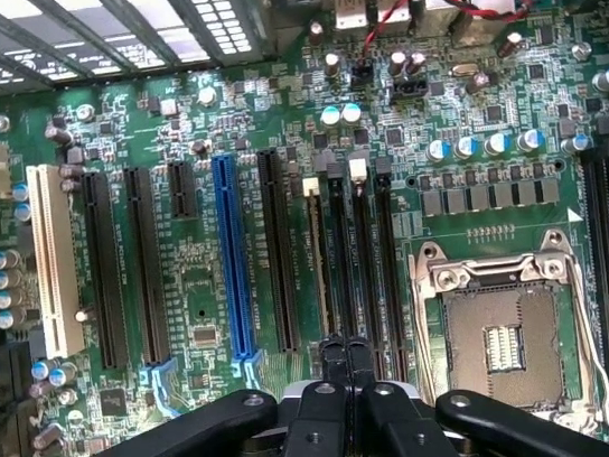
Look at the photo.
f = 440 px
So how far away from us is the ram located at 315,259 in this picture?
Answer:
approximately 0.199 m
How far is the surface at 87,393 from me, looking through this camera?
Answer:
approximately 0.207 m
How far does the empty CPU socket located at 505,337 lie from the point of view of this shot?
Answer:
approximately 0.195 m
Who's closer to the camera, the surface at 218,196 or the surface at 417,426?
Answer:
the surface at 417,426
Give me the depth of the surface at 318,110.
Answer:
approximately 0.201 m
